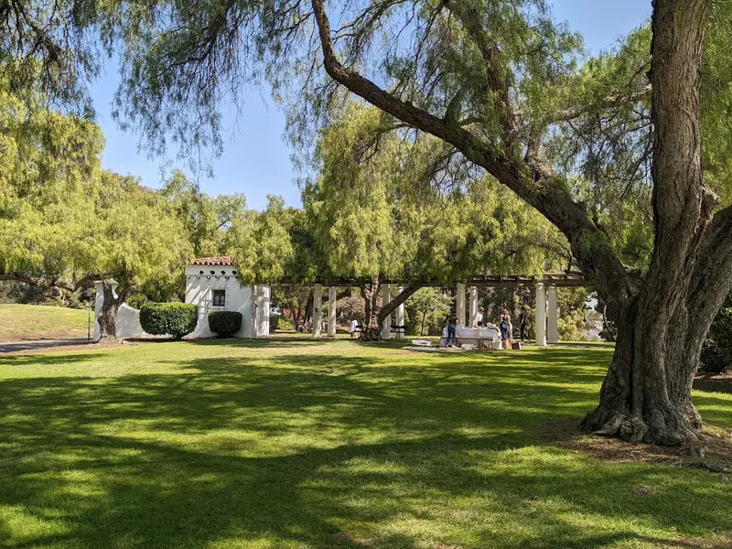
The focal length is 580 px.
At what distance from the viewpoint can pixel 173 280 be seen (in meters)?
27.4

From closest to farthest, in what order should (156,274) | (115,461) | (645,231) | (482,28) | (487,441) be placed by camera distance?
(115,461), (487,441), (482,28), (645,231), (156,274)

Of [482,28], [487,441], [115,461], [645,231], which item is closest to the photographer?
[115,461]

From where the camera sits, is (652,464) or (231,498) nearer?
(231,498)

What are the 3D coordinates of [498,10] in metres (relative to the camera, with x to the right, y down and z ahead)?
(1.70, -3.39, 7.50)

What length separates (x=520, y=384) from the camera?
1150cm

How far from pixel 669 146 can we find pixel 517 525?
13.8 ft

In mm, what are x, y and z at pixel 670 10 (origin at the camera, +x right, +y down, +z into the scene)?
(3053, -2649, 5867)

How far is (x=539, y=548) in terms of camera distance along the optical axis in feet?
11.4

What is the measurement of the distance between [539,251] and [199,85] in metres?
17.4

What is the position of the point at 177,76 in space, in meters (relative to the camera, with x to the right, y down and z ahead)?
(-2.61, -2.73, 8.07)

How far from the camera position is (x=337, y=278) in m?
27.1

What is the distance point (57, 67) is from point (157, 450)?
18.6 feet

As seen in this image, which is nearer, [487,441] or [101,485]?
[101,485]

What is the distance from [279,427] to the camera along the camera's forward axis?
7109 mm

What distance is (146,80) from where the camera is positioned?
794 cm

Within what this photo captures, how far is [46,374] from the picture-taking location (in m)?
12.2

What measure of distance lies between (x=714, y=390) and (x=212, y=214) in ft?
101

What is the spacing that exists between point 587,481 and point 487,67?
520 cm

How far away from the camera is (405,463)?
5.45 metres

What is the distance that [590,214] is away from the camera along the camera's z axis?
32.6 ft

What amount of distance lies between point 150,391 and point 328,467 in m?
5.80

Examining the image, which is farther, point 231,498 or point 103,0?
point 103,0
